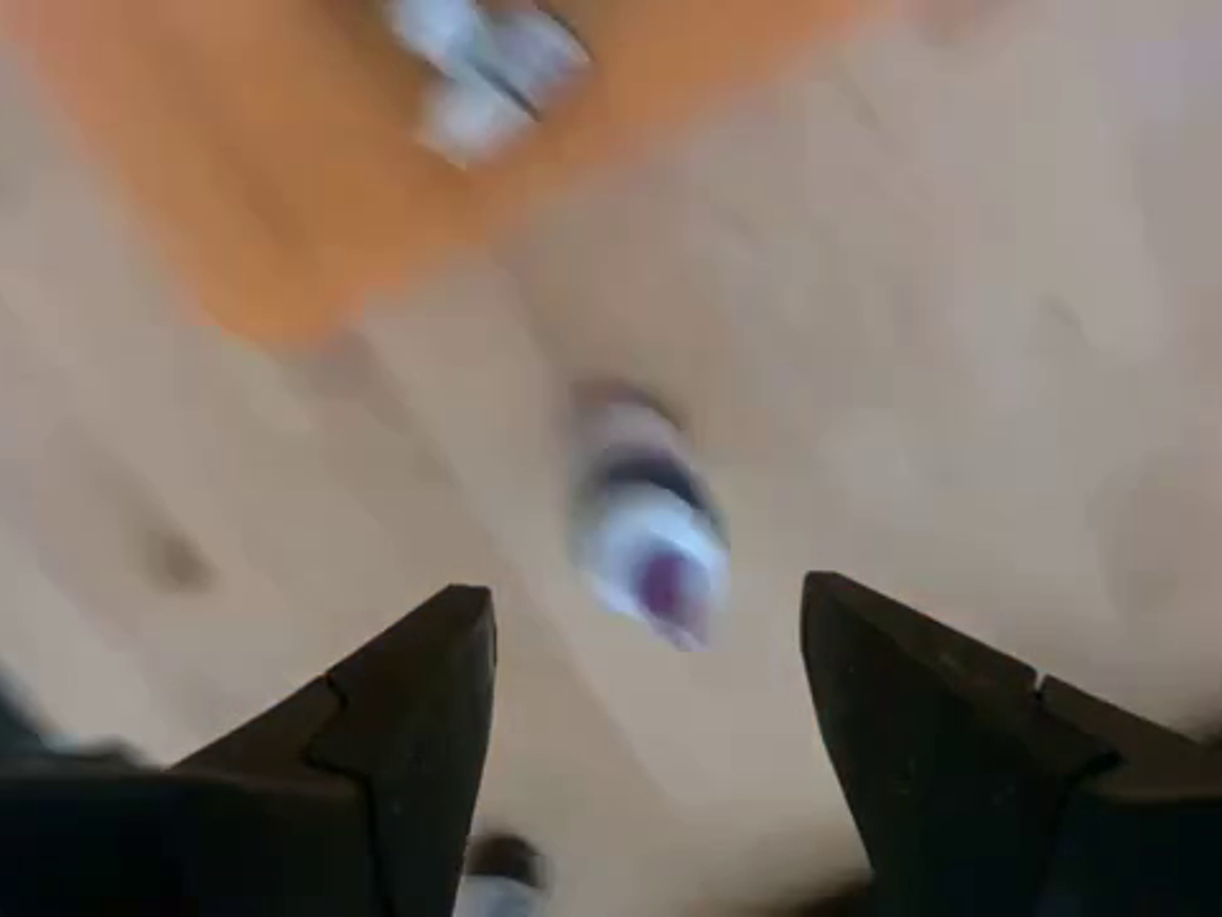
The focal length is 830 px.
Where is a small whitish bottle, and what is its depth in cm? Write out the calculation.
Pixel: (650, 538)
Opposite edges: (576, 515), (719, 515)
Size in the image = 719 - 576 = 143 px
Real size ~ 4.8 cm
Distance = focal length * real size / size in the image = 830 * 4.8 / 143 = 27.9 cm
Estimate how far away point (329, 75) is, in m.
0.229
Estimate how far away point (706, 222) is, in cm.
24.9
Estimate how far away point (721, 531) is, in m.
0.284
